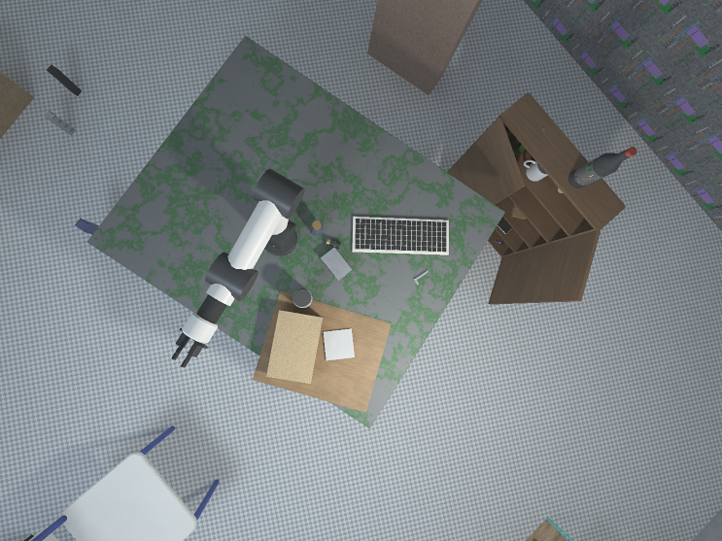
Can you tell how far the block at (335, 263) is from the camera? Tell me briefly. Approximately 1.49 m.
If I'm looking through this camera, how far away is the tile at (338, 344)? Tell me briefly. That's 1.49 m.
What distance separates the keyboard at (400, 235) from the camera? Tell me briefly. That's 1.55 m.
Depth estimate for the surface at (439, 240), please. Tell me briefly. I'd say 1.56 m.
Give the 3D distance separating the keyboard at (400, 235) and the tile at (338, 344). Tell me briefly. About 0.46 m.
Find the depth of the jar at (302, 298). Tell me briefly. Maybe 1.38 m.
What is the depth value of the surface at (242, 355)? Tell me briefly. About 2.36 m from the camera.
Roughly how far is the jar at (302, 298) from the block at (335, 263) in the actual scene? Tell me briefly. approx 0.19 m
